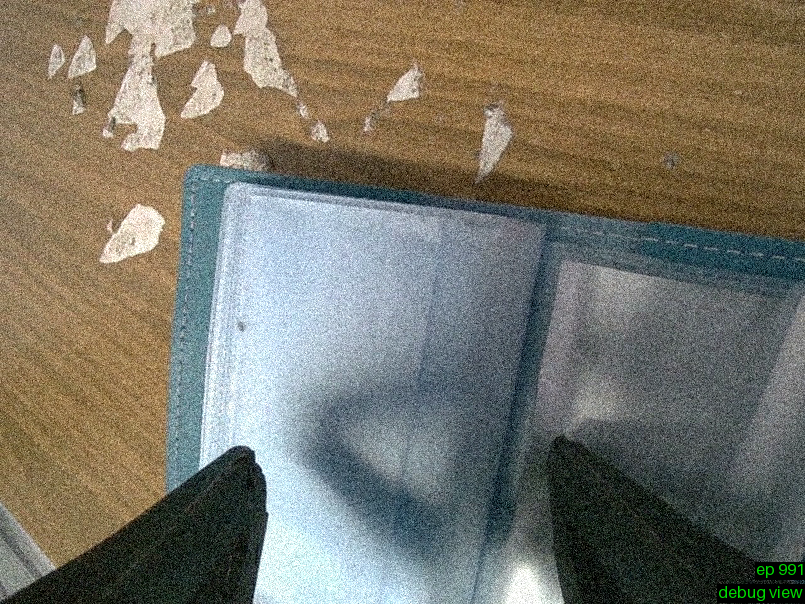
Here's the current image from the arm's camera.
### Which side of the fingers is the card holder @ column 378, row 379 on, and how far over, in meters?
0.006 meters to the left

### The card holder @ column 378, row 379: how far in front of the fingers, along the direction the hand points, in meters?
Approximately 0.006 meters

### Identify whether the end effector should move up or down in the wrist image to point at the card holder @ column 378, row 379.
Up

